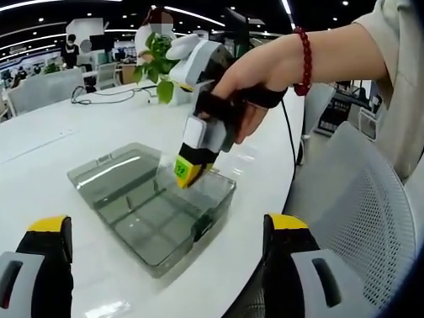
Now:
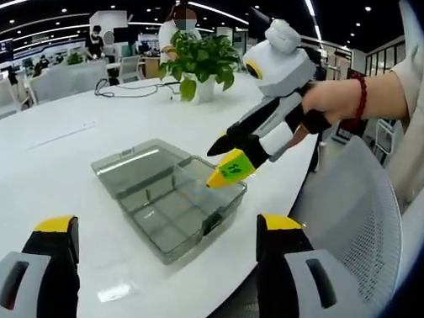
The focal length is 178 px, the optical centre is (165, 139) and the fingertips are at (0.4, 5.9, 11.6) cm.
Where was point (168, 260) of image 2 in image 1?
[158, 273]
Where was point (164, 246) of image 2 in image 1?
[151, 258]
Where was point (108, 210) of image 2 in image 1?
[87, 222]
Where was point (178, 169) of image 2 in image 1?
[160, 172]
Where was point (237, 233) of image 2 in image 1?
[230, 236]
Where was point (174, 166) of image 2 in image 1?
[156, 170]
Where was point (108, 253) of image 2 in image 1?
[91, 269]
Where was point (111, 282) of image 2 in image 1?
[98, 301]
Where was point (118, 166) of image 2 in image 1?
[97, 176]
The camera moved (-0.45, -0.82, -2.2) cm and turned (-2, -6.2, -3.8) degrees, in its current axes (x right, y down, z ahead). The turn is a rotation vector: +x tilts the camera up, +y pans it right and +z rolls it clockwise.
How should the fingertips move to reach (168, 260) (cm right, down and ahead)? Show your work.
In image 1: (158, 273)
Lens distortion: too large to triangulate
Estimated depth ≈ 17.2 cm
Right of the camera ≈ 0.3 cm
Down from the camera ≈ 14.0 cm
From the fingertips = (right, down, depth) - fingertips = (0.3, 14.0, 17.2) - (0.4, 5.9, 11.6) = (-0.1, 8.1, 5.6) cm
Is that point where the fingertips would close? no
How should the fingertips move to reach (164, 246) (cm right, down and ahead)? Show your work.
In image 1: (151, 258)
Lens distortion: too large to triangulate
Estimated depth ≈ 20.7 cm
Right of the camera ≈ -0.2 cm
Down from the camera ≈ 14.2 cm
From the fingertips = (right, down, depth) - fingertips = (-0.2, 14.2, 20.7) - (0.4, 5.9, 11.6) = (-0.6, 8.3, 9.1) cm
Is that point where the fingertips would close? no
